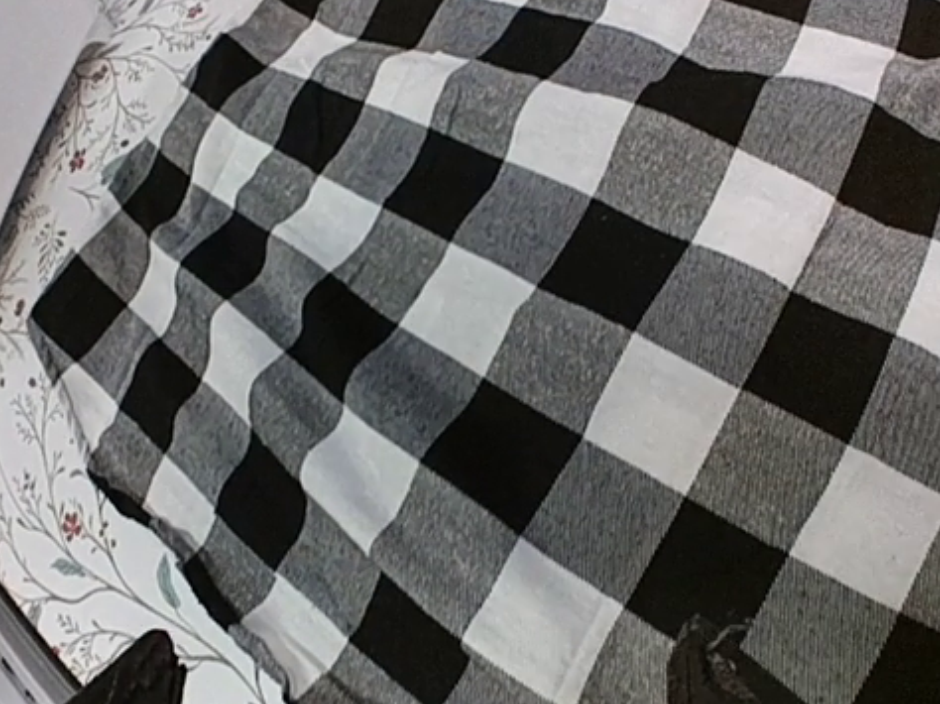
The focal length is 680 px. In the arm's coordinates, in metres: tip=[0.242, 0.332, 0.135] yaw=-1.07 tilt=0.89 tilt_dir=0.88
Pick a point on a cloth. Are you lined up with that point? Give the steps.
Cloth: pixel (560, 294)
Where the gripper would land if lowered vertically: (579, 609)
Gap right in the picture ≈ 0.001 m
Gap up in the picture ≈ 0.106 m
Picture right, in the arm's axes = (cos(yaw), sin(yaw)) = (cos(-1.07), sin(-1.07)) = (0.480, -0.877)
Picture up, in the arm's axes = (-sin(yaw), cos(yaw)) = (0.877, 0.480)
Move = gap right · picture right + gap up · picture up = 0.001 · (0.480, -0.877) + 0.106 · (0.877, 0.480) = (0.093, 0.050) m
New position = tip + move = (0.242, 0.332) + (0.093, 0.050) = (0.335, 0.382) m
Distance to move = √(0.093² + 0.050²) = 0.106 m
Lined up (within 0.02 m)? 0.106 ≥ 0.02, so no
